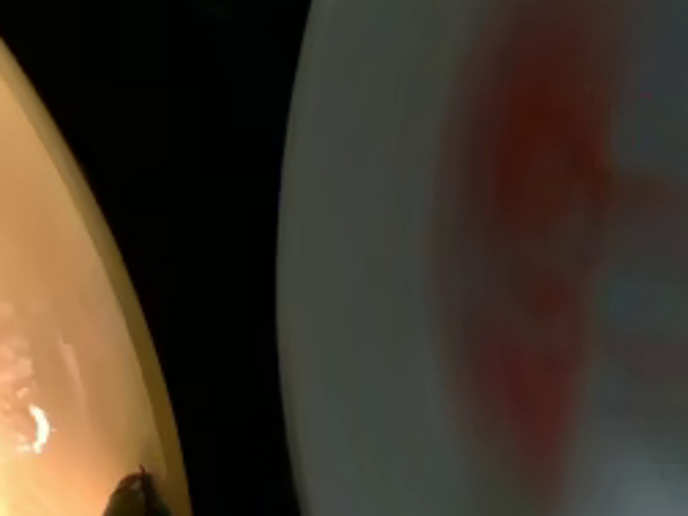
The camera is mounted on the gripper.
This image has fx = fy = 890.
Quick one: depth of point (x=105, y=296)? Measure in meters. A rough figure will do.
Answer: Roughly 0.09m
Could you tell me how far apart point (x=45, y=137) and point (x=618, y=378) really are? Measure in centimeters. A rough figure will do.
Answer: Roughly 6cm
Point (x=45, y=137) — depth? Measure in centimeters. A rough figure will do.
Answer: Roughly 9cm
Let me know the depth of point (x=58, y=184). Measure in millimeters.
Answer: Roughly 91mm
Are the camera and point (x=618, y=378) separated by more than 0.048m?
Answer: Yes
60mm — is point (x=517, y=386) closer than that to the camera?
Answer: No
